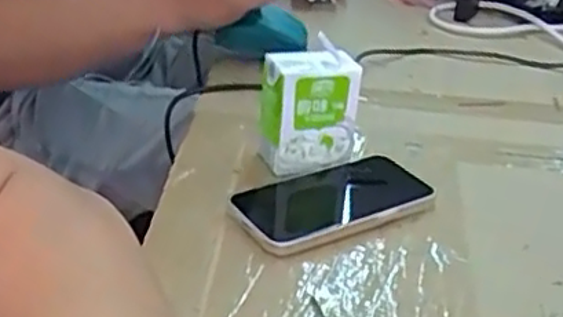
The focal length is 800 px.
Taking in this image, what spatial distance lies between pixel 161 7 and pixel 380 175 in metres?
0.284

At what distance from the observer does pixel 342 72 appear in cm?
59.2

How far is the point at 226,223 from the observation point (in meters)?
0.545

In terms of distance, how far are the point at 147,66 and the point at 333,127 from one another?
25.88 inches

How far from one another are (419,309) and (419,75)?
1.240 feet

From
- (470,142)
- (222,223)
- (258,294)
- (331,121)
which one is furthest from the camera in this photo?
(470,142)

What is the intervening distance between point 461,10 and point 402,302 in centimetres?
57.8

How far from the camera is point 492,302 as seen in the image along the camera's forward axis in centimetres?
50.0

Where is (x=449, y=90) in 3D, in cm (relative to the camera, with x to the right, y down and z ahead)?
(16.8, -6.8, 80.0)

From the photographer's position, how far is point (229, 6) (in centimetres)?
73.6

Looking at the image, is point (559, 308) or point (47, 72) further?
point (47, 72)

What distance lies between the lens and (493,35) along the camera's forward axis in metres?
0.925

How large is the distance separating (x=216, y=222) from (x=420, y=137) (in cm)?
23.0

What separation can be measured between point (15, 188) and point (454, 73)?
0.594 m

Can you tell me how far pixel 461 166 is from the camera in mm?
658

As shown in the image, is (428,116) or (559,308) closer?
(559,308)

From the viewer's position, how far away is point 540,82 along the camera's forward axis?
0.825 metres

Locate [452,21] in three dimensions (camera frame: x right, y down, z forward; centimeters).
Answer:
(20.3, -16.2, 95.4)

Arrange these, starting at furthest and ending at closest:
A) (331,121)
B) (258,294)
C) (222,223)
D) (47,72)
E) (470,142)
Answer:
(47,72) > (470,142) > (331,121) > (222,223) > (258,294)

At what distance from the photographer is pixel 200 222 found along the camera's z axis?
1.795 feet

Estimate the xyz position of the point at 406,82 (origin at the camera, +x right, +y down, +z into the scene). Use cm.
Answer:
(12.4, -7.5, 79.4)

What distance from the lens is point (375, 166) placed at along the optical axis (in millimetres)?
611

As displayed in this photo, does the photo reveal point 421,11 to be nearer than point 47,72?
No
